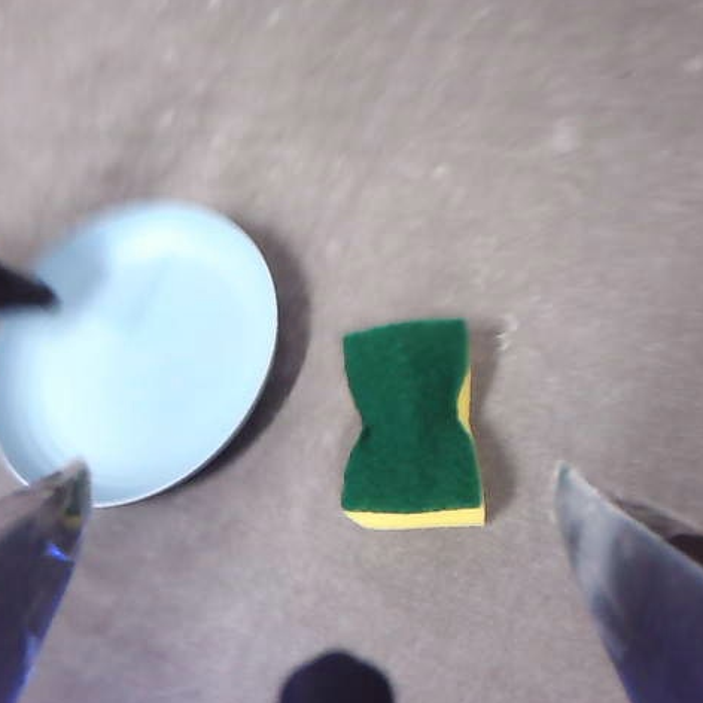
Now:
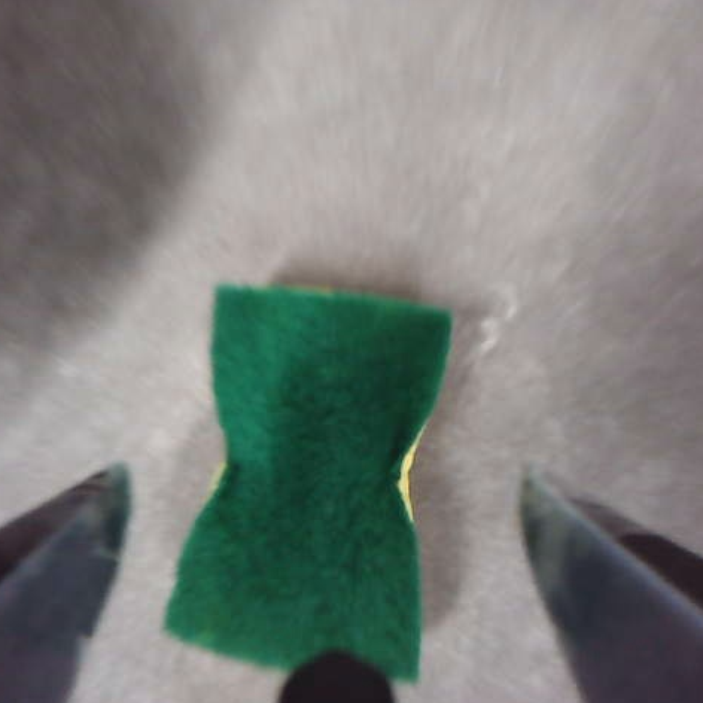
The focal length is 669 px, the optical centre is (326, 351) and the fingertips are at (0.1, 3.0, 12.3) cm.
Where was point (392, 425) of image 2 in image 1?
[444, 383]
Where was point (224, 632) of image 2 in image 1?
[373, 497]
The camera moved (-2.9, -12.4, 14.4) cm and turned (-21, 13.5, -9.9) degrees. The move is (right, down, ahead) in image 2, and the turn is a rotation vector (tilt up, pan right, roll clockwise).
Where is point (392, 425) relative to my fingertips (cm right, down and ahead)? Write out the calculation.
Same point in image 1: (444, 383)
Lens distortion: small
Without the rotation = (444, 383) rotated by (21, -13.5, 9.9) degrees = (300, 139)
Disparity in y = 139 - 425 = -286 px
Pixels from centre = 139 - 351 = -212 px
Depth = (focal length * move down - pixels from centre * move ahead) / disparity = (669 * (-12.4) - (-212) * 14.4) / (-286) = (-8295.6 - (-3052.8)) / (-286) = -5242.8 / (-286) = 18.3 cm
Right of the camera = (x - centre x) * depth / focal length = (392 - 326) * 18.3 / 669 = 1.8 cm
Down from the camera = (y - centre y) * depth / focal length = (425 - 351) * 18.3 / 669 = 2.0 cm
Offset = (right, down, depth) - fingertips = (1.8, 2.0, 18.3) - (0.1, 3.0, 12.3) = (1.7, -1.0, 6.0) cm
If I closed now, would that point be between the fingertips? no
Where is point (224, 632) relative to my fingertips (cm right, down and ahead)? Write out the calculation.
Same point in image 1: (373, 497)
Lens distortion: small
Without the rotation = (373, 497) rotated by (21, -13.5, 9.9) degrees = (209, 241)
Disparity in y = 241 - 632 = -391 px
Pixels from centre = 241 - 351 = -110 px
Depth = (focal length * move down - pixels from centre * move ahead) / disparity = (669 * (-12.4) - (-110) * 14.4) / (-391) = (-8295.6 - (-1584)) / (-391) = -6711.6 / (-391) = 17.2 cm
Right of the camera = (x - centre x) * depth / focal length = (224 - 326) * 17.2 / 669 = -2.6 cm
Down from the camera = (y - centre y) * depth / focal length = (632 - 351) * 17.2 / 669 = 7.2 cm
Offset = (right, down, depth) - fingertips = (-2.6, 7.2, 17.2) - (0.1, 3.0, 12.3) = (-2.7, 4.2, 4.9) cm
If I closed now, would that point be between the fingertips? no
